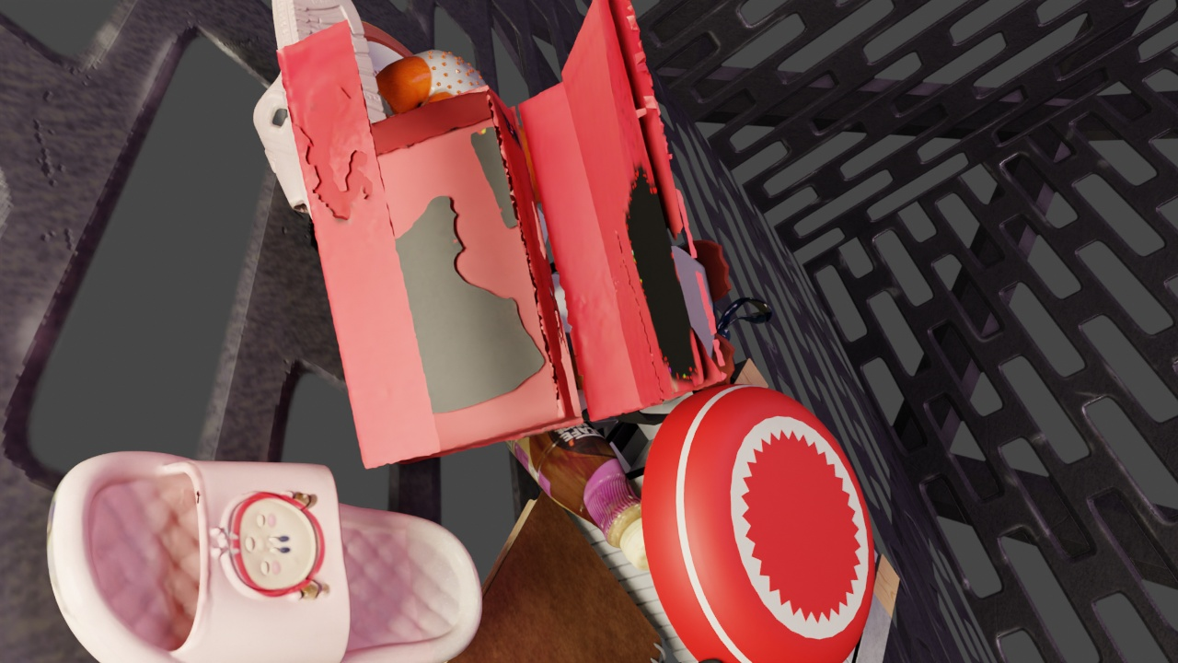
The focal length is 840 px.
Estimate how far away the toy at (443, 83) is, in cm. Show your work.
Edges: (377, 72), (532, 167)
True span ≈ 16.6 cm
Span in pixels = sqrt((532 - 377)^2 + (167 - 72)^2) = 182 px
Distance = focal length * true span / span in pixels = 840 * 16.6 / 182 = 76.6 cm
